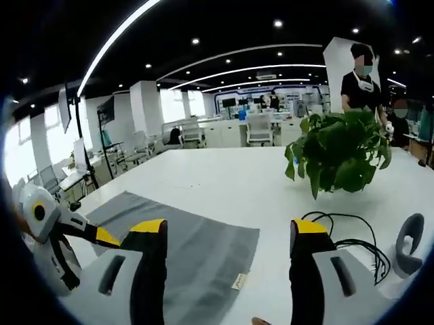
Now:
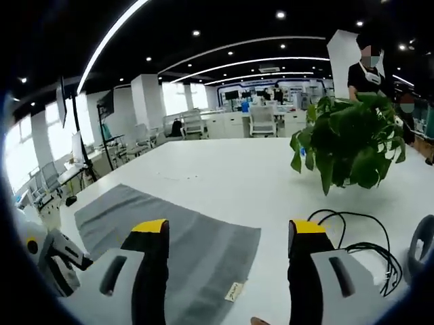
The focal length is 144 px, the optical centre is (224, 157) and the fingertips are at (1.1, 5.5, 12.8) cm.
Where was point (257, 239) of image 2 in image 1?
[256, 239]
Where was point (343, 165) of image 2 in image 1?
[330, 173]
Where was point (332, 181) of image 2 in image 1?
[320, 187]
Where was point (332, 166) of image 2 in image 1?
[319, 175]
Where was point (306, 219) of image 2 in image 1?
[299, 220]
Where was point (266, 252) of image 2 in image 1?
[265, 251]
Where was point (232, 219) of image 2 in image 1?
[233, 221]
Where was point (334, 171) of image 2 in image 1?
[321, 179]
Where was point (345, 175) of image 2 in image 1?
[331, 182]
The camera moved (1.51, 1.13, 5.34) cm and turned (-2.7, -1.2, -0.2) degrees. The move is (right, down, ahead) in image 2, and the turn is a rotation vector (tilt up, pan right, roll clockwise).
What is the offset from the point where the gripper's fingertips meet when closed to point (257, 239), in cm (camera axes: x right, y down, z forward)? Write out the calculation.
Same point in image 1: (256, 239)
Lens distortion: too large to triangulate
Estimated depth ≈ 27.0 cm
Right of the camera ≈ 7.2 cm
Down from the camera ≈ 17.9 cm
Offset = (right, down, depth) − fingertips = (7.2, 17.9, 27.0) − (1.1, 5.5, 12.8) = (6.1, 12.4, 14.2) cm
Between the fingers? no
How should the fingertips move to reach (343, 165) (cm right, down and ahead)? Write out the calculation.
Same point in image 1: (330, 173)
Lens distortion: too large to triangulate
Estimated depth ≈ 22.8 cm
Right of the camera ≈ 25.5 cm
Down from the camera ≈ 1.7 cm
Offset = (right, down, depth) − fingertips = (25.5, 1.7, 22.8) − (1.1, 5.5, 12.8) = (24.4, -3.8, 10.0) cm
Between the fingers? no
